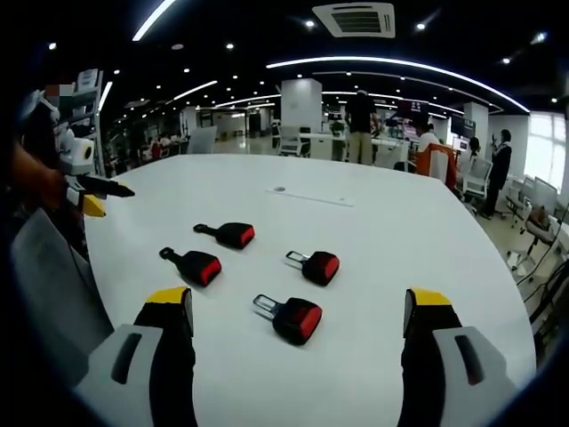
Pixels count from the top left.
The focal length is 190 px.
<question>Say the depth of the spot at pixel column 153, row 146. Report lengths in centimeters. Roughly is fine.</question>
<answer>368 centimeters.</answer>
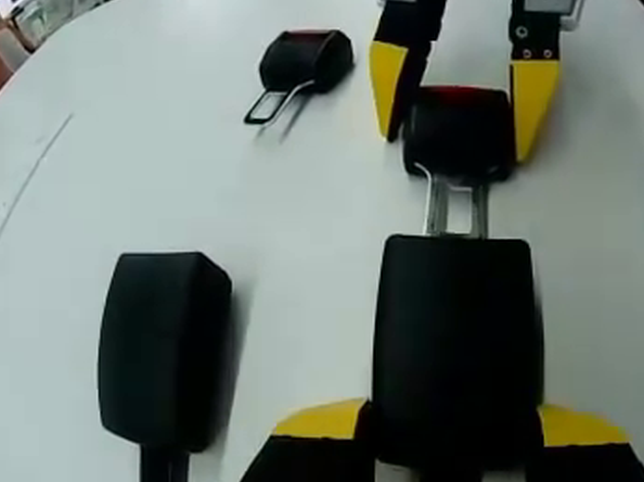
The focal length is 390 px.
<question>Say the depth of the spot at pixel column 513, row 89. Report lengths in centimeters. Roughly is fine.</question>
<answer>15 centimeters.</answer>
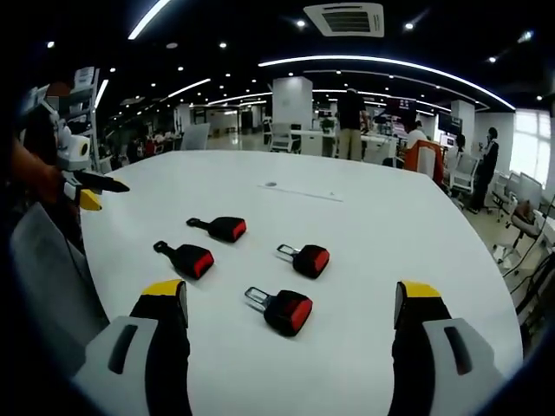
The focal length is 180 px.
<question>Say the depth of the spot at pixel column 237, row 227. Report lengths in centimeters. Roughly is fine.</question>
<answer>37 centimeters.</answer>
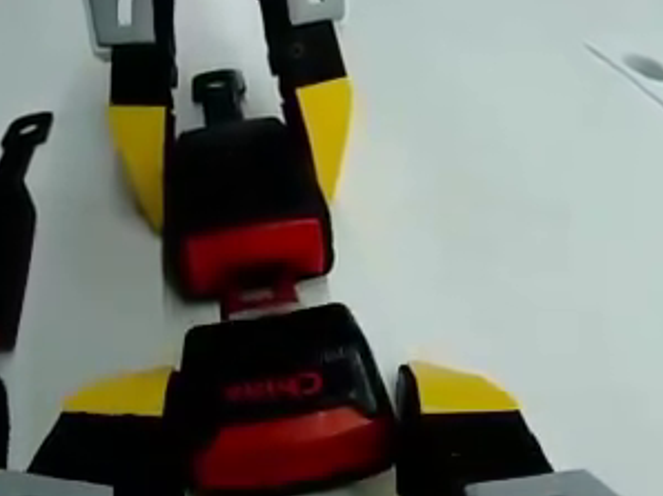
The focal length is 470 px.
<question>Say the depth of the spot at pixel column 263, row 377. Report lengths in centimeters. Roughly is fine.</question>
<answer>11 centimeters.</answer>
